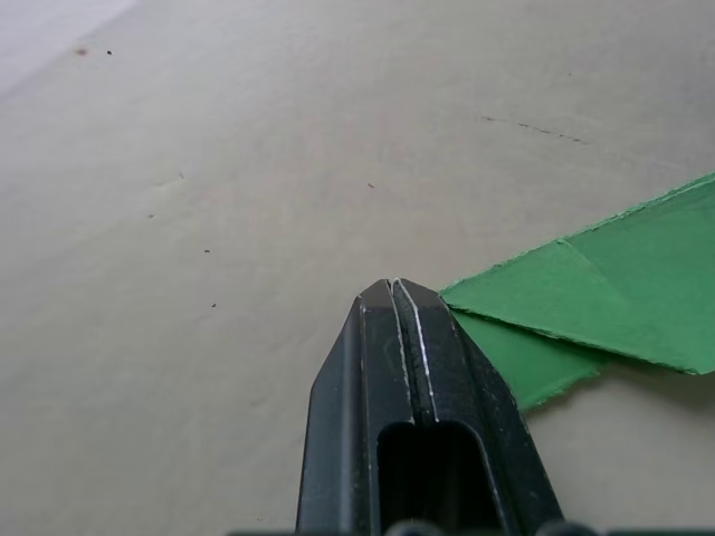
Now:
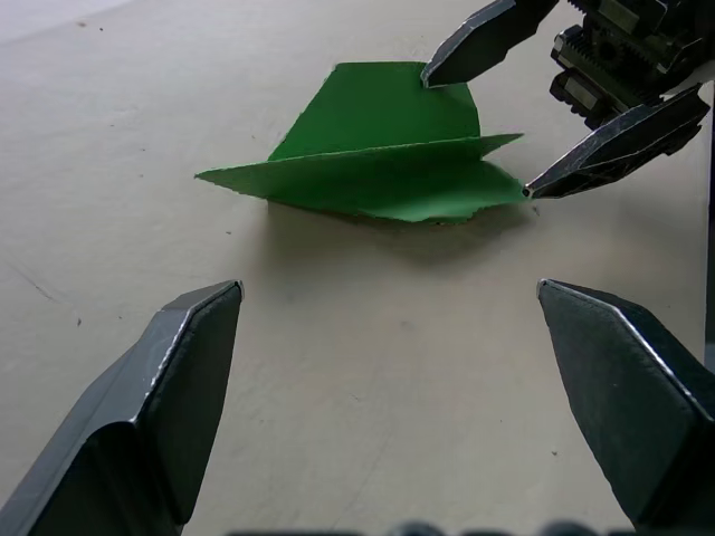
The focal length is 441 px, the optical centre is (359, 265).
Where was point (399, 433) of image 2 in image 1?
out of view
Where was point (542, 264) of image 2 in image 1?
out of view
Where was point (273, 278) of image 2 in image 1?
hidden
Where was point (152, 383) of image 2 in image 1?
on the gripper
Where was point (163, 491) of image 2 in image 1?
on the gripper
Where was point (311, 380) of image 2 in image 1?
out of view
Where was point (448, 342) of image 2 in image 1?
out of view
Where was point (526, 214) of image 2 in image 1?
out of view
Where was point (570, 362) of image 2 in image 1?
on the gripper
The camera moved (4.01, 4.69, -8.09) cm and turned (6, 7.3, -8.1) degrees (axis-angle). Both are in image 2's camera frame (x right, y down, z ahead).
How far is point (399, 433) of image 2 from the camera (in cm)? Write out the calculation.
Match in image 1: out of view, so can't triangulate
Depth by eye ≈ 14.2 cm
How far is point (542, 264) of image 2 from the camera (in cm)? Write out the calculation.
Match in image 1: out of view, so can't triangulate
Depth by eye ≈ 19.9 cm
